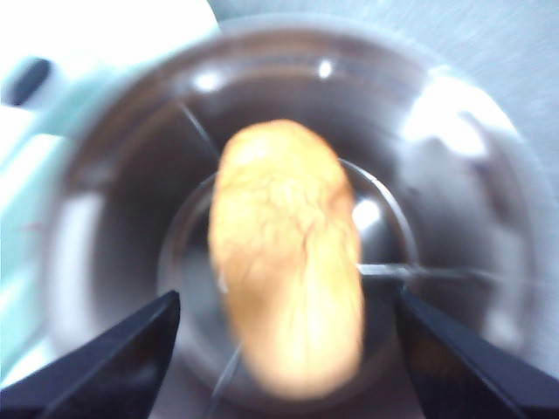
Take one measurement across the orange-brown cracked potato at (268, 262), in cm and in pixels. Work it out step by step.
True span ~ 5.0 cm
Opposite edges: (215, 270), (359, 249)
Span in pixels = sqrt((359 - 215)**2 + (270 - 249)**2) = 146 px
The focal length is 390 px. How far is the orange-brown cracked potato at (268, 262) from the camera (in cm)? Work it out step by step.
Depth = focal length * true span / span in pixels = 390 * 5.0 / 146 = 13.4 cm
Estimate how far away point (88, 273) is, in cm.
15.8
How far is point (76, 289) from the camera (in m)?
0.154
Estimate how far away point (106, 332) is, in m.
0.094
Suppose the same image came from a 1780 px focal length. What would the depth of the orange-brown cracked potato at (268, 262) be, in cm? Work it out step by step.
Depth = focal length * true span / span in pixels = 1780 * 5.0 / 146 = 61.0 cm
